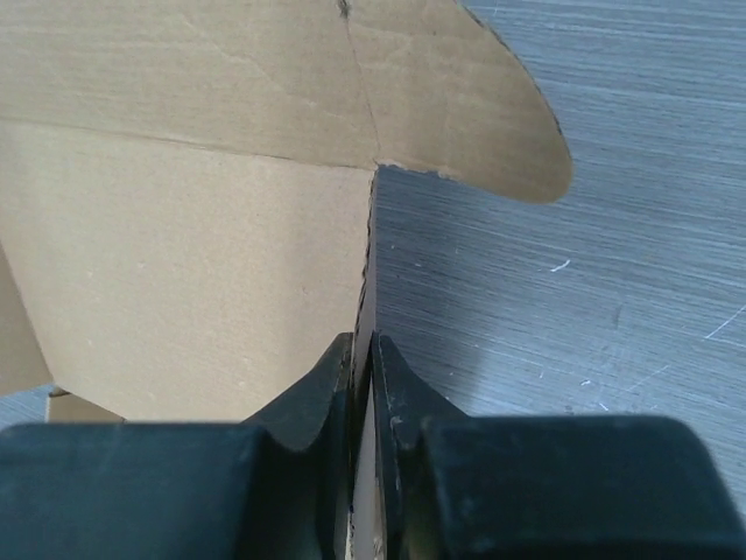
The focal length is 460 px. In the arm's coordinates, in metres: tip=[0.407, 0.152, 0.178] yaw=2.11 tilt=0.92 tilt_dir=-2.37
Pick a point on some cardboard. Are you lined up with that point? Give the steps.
Cardboard: pixel (122, 245)
Spot straight below the gripper: (432, 316)
Error right in the image: about -0.151 m
Error up in the image: about 0.040 m
Image right, in the arm's axes = (cos(yaw), sin(yaw)) = (cos(2.11), sin(2.11)) = (-0.513, 0.858)
Image up, in the arm's axes = (-sin(yaw), cos(yaw)) = (-0.858, -0.513)
Move = error right * image right + error up * image up = -0.151 * (-0.513, 0.858) + 0.040 * (-0.858, -0.513) = (0.043, -0.150) m
New position = tip + move = (0.407, 0.152) + (0.043, -0.150) = (0.450, 0.002) m
Distance to move = sqrt(0.043^2 + (-0.150)^2) = 0.156 m
Lined up (within 0.02 m)? 0.156 >= 0.02, so no
